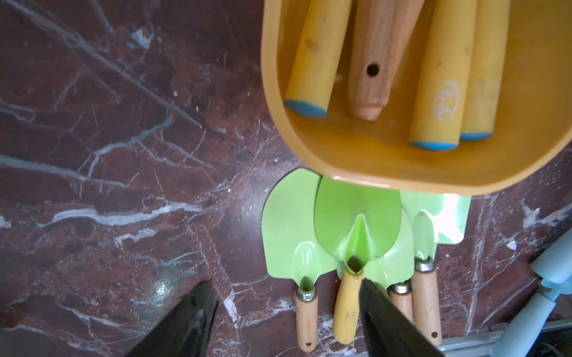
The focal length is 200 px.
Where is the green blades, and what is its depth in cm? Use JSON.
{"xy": [290, 222], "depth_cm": 17.4}
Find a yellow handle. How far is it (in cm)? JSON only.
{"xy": [346, 308], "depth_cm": 19.7}
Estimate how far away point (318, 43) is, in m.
0.102
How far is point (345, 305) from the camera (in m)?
0.196
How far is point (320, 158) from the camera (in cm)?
9.3
